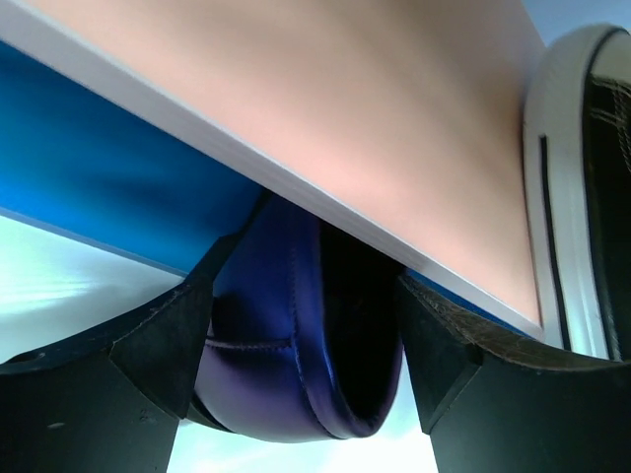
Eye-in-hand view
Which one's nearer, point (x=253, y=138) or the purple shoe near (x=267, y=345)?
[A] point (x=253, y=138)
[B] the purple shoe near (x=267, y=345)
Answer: [A] point (x=253, y=138)
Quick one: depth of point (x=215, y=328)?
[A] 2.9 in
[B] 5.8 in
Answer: [B] 5.8 in
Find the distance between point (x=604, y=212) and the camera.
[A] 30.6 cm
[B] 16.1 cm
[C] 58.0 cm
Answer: [B] 16.1 cm
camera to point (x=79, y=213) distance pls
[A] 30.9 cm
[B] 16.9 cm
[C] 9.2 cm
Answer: [B] 16.9 cm
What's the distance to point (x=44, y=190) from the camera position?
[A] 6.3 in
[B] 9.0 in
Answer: [A] 6.3 in
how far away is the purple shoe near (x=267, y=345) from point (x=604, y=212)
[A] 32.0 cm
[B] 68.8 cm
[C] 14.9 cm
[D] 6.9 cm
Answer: [C] 14.9 cm
